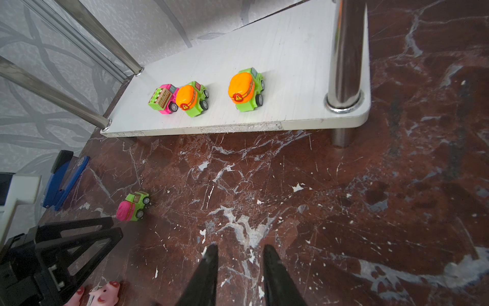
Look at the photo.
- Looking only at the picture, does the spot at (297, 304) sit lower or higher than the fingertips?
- lower
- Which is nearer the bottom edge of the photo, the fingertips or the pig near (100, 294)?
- the pig near (100, 294)
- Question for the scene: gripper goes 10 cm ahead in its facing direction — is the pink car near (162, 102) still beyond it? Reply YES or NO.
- YES
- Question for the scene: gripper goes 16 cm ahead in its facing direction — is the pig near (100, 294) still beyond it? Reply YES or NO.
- NO
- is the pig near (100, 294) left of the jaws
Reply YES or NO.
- YES
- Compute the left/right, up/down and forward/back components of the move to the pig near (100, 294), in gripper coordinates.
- 18.9 cm left, 18.4 cm down and 7.2 cm forward
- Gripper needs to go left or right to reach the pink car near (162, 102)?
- left
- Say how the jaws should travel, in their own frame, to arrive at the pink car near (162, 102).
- 11.2 cm left, 3.5 cm up and 20.7 cm forward
